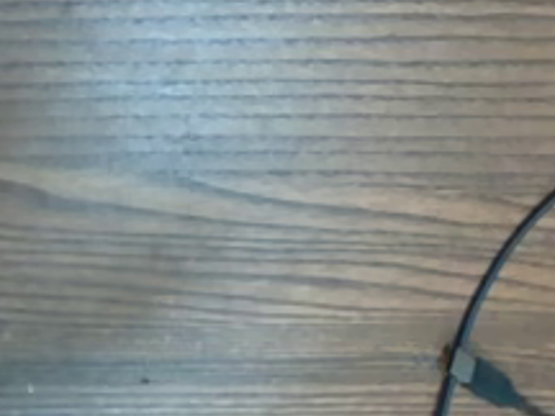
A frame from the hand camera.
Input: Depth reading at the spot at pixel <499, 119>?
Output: 361 mm
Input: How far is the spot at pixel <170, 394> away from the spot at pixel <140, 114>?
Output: 111 mm
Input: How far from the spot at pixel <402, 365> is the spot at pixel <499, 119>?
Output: 116 mm
